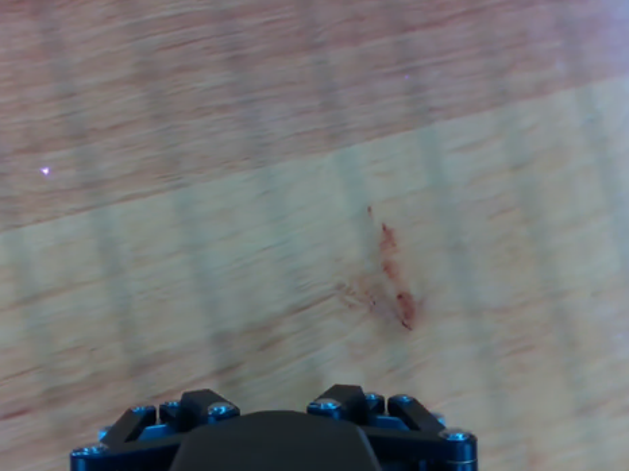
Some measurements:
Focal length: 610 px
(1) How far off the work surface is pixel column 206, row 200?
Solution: Pixel column 206, row 200 is 0.0 centimetres above the work surface.
